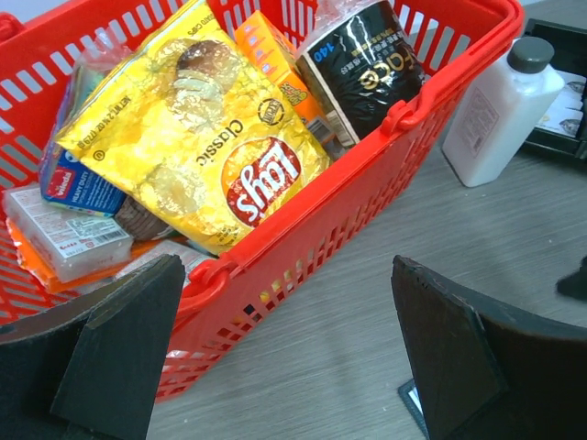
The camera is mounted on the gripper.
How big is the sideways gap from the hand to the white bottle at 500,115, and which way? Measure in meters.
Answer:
right 0.213m
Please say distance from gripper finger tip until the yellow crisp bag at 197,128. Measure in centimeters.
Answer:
approx. 21.6cm
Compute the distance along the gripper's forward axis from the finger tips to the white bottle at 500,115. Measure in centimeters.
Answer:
approx. 23.0cm
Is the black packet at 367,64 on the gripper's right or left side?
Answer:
right
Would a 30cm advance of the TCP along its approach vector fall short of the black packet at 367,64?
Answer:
no
